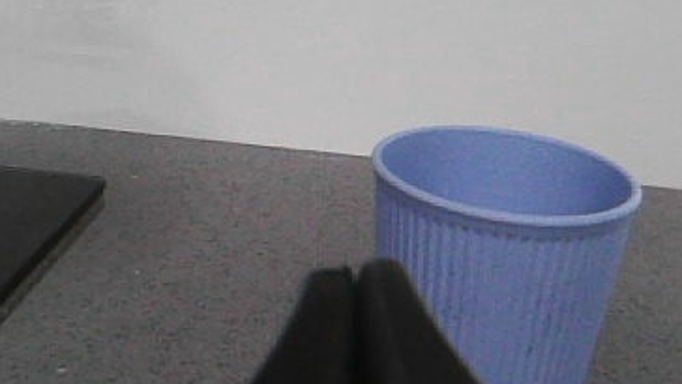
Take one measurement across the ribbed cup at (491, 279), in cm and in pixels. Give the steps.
Physical size ~ 7.0 cm
Edges: (378, 244), (603, 314)
Size in pixels = sqrt((603 - 378)**2 + (314 - 244)**2) = 236 px
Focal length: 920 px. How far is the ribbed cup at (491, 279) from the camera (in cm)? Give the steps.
Depth = focal length * physical size / size in pixels = 920 * 7.0 / 236 = 27.3 cm
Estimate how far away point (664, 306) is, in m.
0.446
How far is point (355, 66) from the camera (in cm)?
59.6
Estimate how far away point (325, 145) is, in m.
0.613
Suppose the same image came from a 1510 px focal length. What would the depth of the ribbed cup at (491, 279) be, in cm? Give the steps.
Depth = focal length * physical size / size in pixels = 1510 * 7.0 / 236 = 44.8 cm
